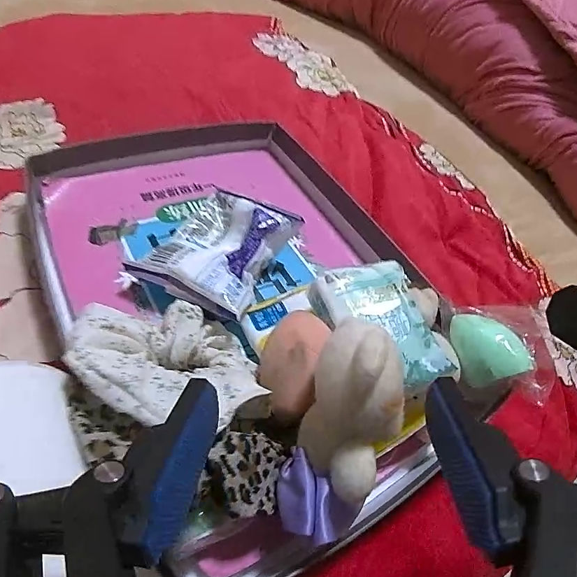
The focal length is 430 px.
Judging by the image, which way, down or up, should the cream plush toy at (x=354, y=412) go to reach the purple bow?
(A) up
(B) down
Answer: B
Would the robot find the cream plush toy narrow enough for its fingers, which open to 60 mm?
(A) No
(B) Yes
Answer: B
